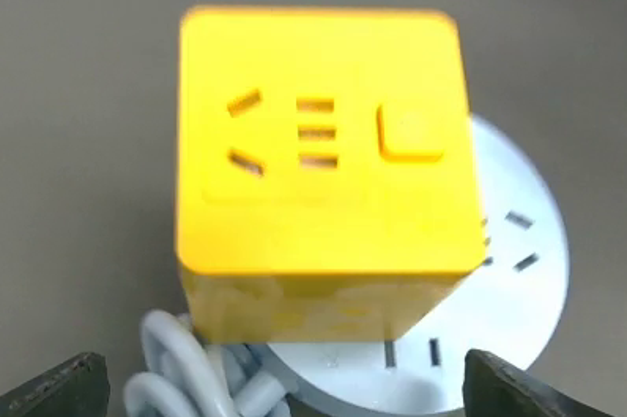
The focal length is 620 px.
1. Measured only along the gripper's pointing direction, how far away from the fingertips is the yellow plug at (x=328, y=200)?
0.3 inches
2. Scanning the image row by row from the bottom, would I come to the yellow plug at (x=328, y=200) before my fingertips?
no
